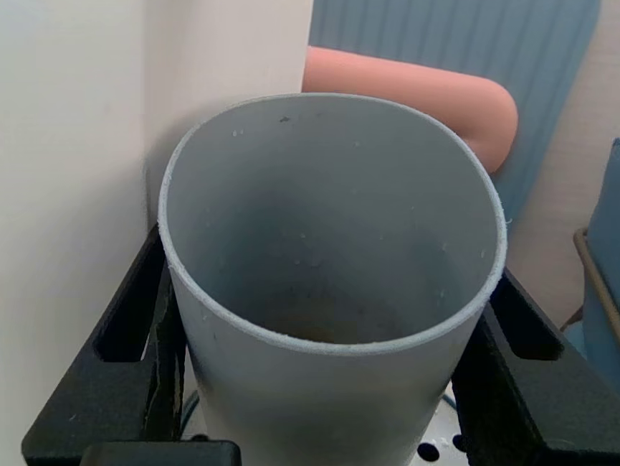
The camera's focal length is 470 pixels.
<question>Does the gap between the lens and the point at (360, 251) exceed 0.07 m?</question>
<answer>yes</answer>
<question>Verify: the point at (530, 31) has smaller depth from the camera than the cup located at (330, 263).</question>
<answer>no</answer>
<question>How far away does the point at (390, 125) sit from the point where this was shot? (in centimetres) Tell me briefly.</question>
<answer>In this image, the depth of the point at (390, 125) is roughly 12.3 cm.</answer>
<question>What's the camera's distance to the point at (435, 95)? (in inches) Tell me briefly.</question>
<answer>Looking through the camera, the point at (435, 95) is about 41.2 in away.</answer>
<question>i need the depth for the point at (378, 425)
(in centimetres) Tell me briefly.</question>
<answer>Relative to the camera, the point at (378, 425) sits at a depth of 9.0 cm.</answer>
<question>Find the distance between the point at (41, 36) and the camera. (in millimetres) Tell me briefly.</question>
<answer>Looking through the camera, the point at (41, 36) is about 84 mm away.</answer>
